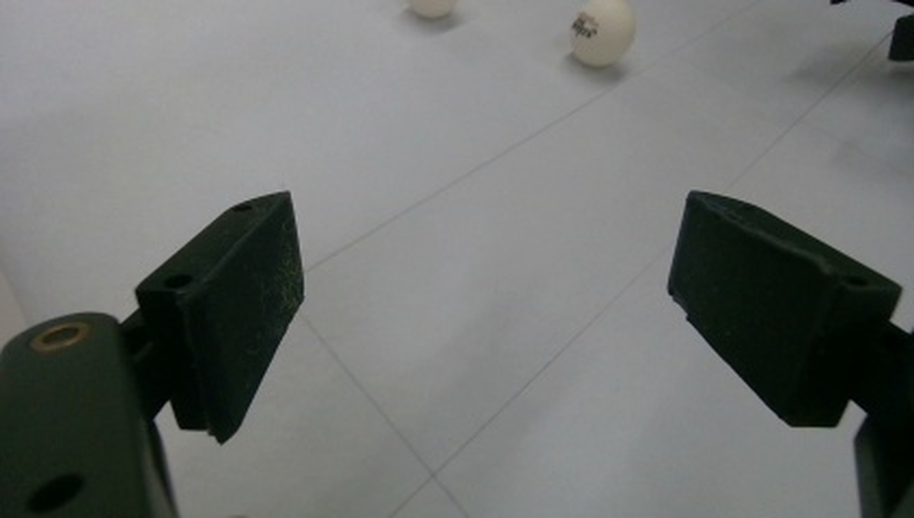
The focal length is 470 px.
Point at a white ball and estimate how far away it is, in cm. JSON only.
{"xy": [604, 22], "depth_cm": 27.4}
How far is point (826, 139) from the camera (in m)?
0.280
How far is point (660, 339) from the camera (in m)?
0.185
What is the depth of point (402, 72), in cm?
28.0
